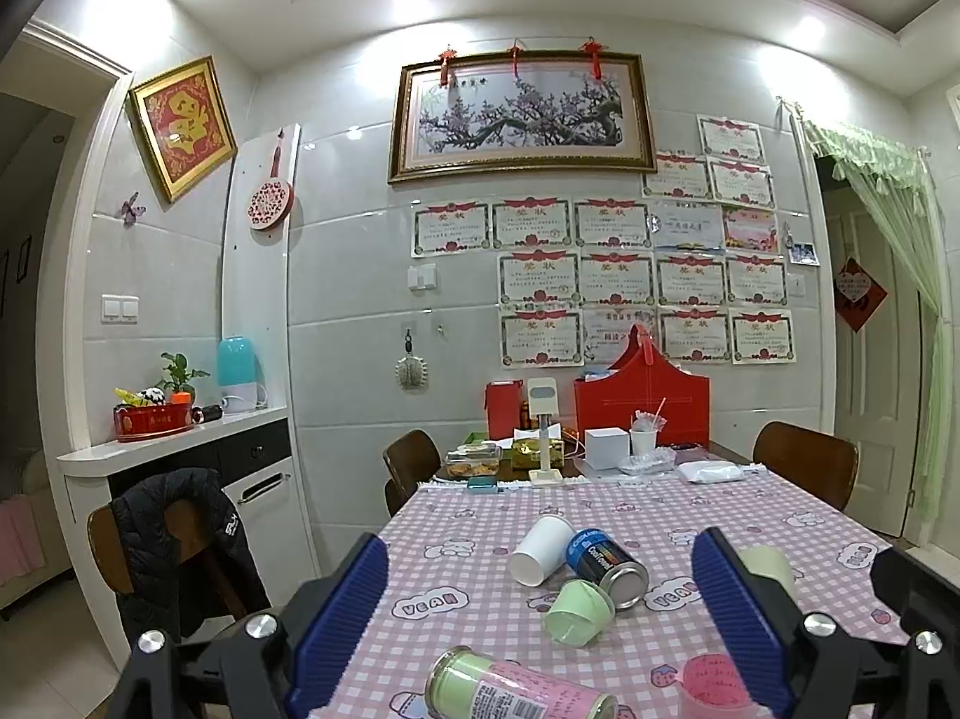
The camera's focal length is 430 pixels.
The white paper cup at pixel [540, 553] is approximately 2.3 inches in width.
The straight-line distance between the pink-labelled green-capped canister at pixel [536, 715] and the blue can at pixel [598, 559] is 9.6 inches.
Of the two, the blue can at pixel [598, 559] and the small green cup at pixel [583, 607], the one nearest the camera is the small green cup.
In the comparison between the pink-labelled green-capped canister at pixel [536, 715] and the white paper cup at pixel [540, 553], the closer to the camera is the pink-labelled green-capped canister.
